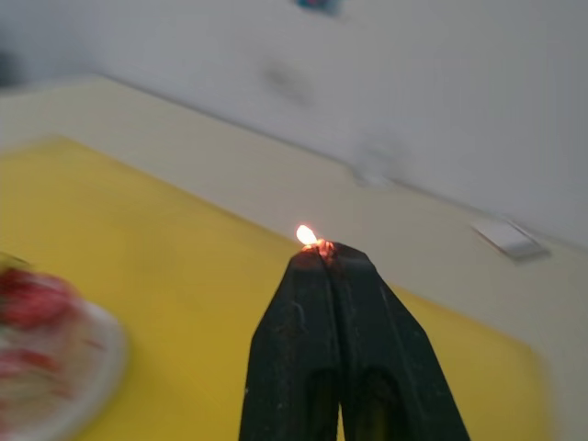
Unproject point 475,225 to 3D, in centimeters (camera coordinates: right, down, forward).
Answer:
(28.0, 1.2, 54.8)

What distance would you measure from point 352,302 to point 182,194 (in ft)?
1.482

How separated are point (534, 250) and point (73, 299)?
561 millimetres

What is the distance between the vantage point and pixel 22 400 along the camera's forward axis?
8.80 inches

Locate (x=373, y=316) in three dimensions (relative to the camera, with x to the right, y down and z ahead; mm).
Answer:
(15, 18, 67)

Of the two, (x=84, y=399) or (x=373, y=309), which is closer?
(x=373, y=309)

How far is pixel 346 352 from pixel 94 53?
40.39 inches

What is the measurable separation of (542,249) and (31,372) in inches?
23.68

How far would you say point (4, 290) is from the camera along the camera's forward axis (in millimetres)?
215

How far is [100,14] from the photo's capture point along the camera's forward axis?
0.799m

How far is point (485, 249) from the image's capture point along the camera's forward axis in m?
0.500

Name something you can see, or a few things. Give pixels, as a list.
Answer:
- burning match (311,241)

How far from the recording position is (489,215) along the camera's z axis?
58.1 centimetres

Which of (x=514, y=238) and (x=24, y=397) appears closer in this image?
(x=24, y=397)

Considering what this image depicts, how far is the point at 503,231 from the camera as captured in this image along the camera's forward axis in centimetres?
53.8

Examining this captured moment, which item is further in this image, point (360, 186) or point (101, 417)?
point (360, 186)

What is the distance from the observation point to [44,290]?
221mm

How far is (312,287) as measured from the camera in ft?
0.236
